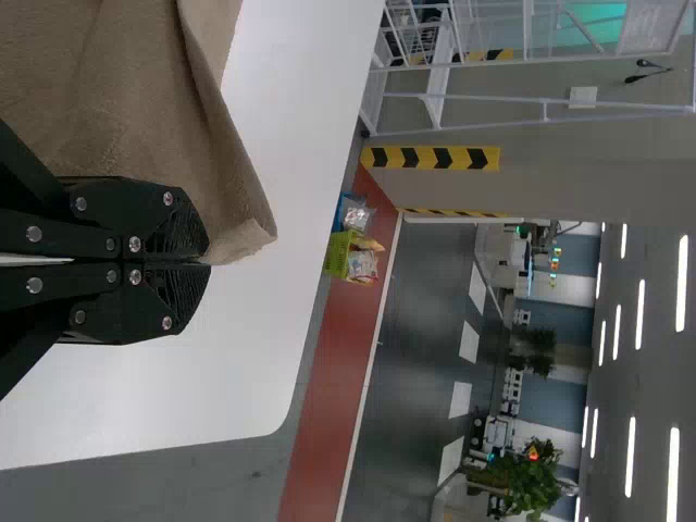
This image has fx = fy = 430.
Does the camera see pixel (551, 332) from a shorter distance than pixel (660, 389)?
no
I need the actual distance from pixel (178, 456) to pixel (660, 389), not the on-screen one. In metres, please. Roughly is fine.
6.7
Camera-to-pixel (275, 280) range in metres? Roughly is fine.
0.5
Which is at a greater distance from the camera, pixel (268, 125) or pixel (311, 502)?
pixel (311, 502)
